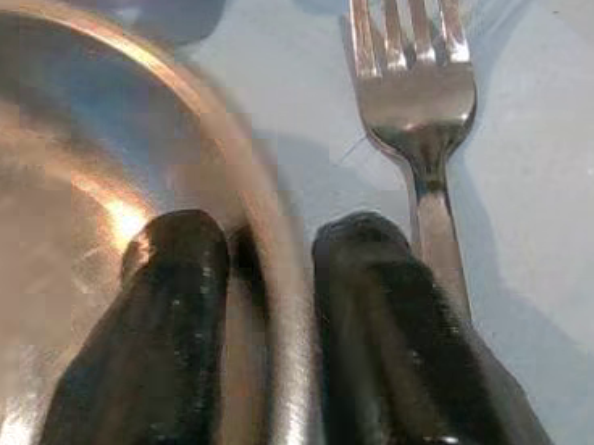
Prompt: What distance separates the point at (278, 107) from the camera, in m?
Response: Maybe 0.147 metres.

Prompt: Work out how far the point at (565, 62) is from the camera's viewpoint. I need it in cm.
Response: Depth: 13.7 centimetres.

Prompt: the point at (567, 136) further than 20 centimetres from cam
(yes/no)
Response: no

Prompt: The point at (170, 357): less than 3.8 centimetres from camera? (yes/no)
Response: no

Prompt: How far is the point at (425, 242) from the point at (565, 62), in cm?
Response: I get 5.3 centimetres.

